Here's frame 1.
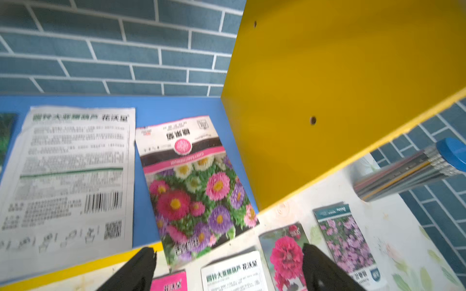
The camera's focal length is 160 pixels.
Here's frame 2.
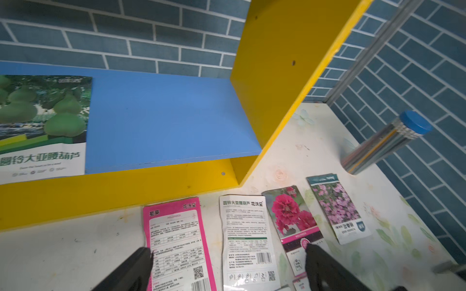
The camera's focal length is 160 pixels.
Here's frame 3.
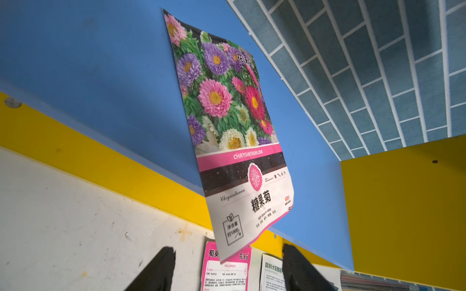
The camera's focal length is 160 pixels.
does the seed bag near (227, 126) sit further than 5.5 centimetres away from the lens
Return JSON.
{"answer": true}
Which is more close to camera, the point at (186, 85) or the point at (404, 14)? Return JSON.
{"answer": "point at (186, 85)"}
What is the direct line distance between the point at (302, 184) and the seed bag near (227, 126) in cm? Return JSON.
{"answer_cm": 13.7}
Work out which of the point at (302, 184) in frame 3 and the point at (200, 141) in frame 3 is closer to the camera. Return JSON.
{"answer": "point at (200, 141) in frame 3"}
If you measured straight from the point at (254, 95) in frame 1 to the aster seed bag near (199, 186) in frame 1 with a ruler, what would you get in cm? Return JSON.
{"answer_cm": 12.4}
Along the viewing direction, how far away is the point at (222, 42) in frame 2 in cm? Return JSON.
{"answer_cm": 46.2}
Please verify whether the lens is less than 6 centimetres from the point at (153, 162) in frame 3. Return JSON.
{"answer": false}
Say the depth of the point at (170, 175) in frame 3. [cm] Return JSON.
{"answer_cm": 9.9}
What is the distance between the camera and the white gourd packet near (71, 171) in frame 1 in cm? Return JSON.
{"answer_cm": 17.7}
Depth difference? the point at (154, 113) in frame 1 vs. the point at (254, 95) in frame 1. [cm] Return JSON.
{"answer_cm": 5.1}
